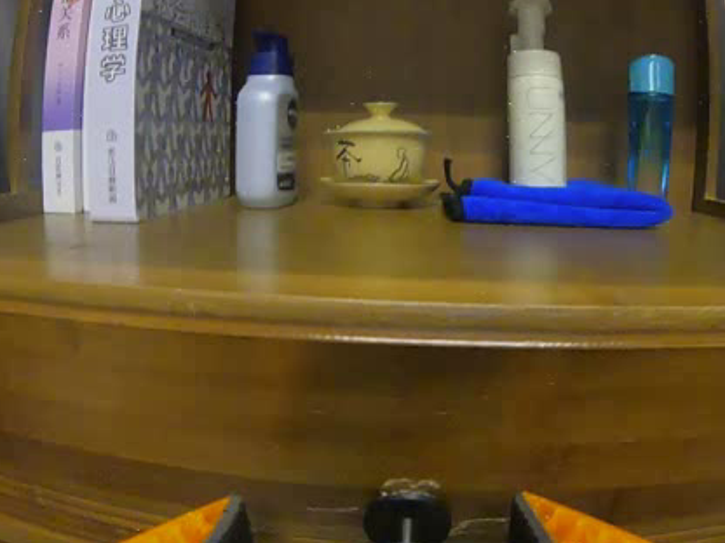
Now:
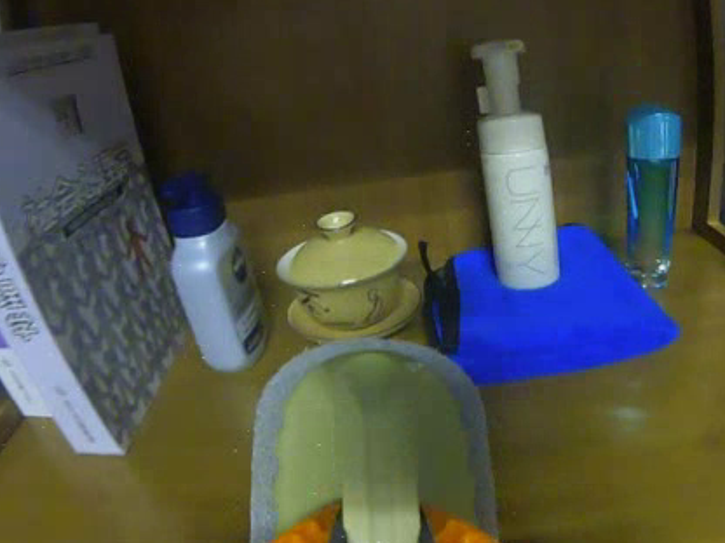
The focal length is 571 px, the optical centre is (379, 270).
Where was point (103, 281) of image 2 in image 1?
[180, 89]
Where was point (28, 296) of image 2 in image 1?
[132, 44]
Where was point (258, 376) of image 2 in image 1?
[279, 209]
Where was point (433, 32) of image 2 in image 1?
[482, 11]
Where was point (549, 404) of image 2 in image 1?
[548, 233]
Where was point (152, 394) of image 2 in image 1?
[177, 206]
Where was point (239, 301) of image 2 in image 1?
[283, 142]
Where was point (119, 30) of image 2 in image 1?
out of view
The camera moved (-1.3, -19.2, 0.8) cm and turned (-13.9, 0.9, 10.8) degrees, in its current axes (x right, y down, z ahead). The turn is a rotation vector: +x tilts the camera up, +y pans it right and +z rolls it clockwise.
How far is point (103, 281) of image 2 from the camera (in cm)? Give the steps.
Match in image 1: (180, 89)
Lens distortion: too large to triangulate
Depth ≈ 29.1 cm
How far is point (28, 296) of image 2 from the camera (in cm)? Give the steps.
Match in image 1: (132, 44)
Lens distortion: too large to triangulate
Depth ≈ 22.4 cm
